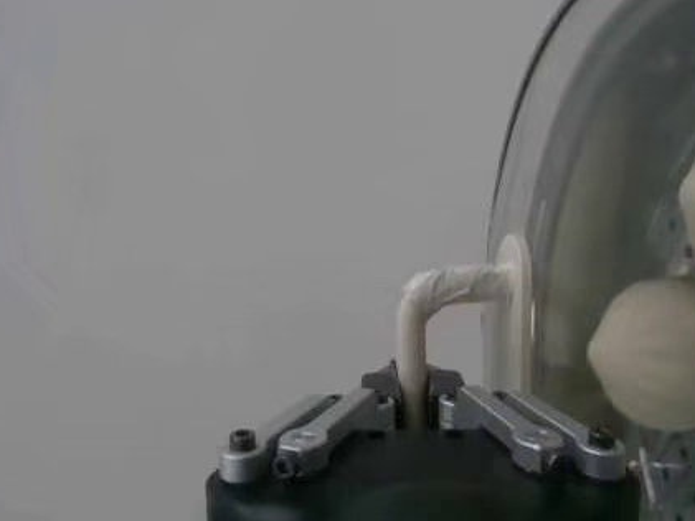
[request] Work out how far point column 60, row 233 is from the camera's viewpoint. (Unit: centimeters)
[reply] 48.1
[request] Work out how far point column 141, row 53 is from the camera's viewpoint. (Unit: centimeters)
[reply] 48.8
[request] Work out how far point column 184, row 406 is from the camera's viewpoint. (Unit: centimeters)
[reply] 48.3
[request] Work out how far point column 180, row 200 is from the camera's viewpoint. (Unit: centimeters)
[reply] 48.4
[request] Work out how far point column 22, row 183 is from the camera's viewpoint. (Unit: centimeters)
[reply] 48.2
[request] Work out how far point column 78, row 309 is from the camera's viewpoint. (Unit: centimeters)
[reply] 48.0
